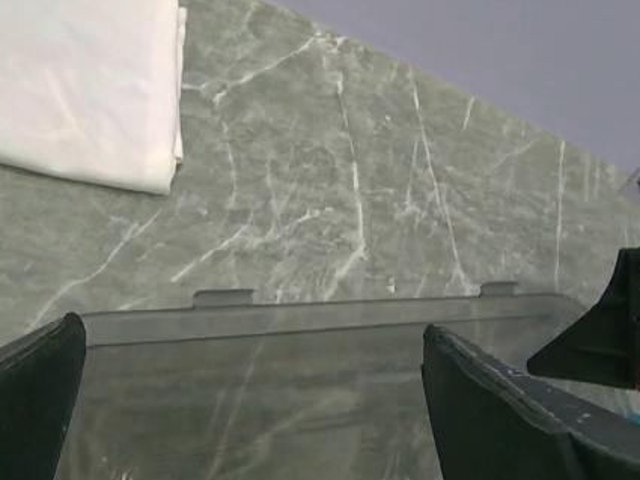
Prompt: Distance of pixel [309, 182] from the lens?
Response: It's about 52.5 cm away.

Prompt: I'm trying to figure out how much farther back pixel [339, 59] is than pixel [178, 479]. Any idea?
Response: Estimated 26.6 cm.

Prompt: From this vantage point, how far off is pixel [201, 173]?
Response: About 46.9 cm.

Prompt: Which is further off, pixel [414, 115] or pixel [110, 104]?
Response: Pixel [414, 115] is the farther one.

